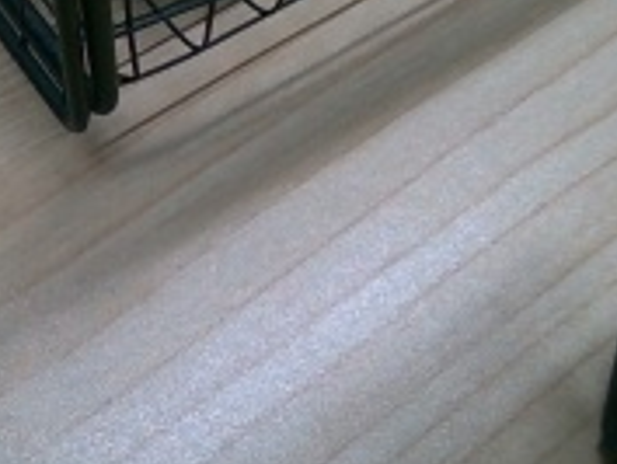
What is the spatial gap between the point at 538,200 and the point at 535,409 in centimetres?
3.2

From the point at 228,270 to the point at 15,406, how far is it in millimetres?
35

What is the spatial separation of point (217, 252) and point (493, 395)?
0.041 m

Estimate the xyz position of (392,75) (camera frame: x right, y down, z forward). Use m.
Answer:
(0.013, -0.025, 0.129)

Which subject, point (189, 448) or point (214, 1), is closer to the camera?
point (189, 448)

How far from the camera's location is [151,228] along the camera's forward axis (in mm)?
109

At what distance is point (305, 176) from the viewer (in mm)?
117

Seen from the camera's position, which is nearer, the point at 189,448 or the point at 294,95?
the point at 189,448

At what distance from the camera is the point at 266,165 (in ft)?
0.383

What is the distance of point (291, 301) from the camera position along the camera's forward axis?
0.107 m

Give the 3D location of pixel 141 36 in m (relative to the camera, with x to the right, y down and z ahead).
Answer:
(-0.028, -0.033, 0.124)

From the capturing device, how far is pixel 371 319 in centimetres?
10.8

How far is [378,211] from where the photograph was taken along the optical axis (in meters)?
0.116

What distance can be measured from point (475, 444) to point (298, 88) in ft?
0.196

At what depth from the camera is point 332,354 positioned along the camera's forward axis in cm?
10.4

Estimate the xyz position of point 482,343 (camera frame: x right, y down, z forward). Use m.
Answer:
(0.023, 0.015, 0.109)

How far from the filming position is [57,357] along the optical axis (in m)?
0.097

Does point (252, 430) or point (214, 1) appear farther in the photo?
point (214, 1)

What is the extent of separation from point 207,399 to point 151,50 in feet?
0.193

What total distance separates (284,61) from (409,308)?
0.046 meters

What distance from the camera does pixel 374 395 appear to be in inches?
4.04
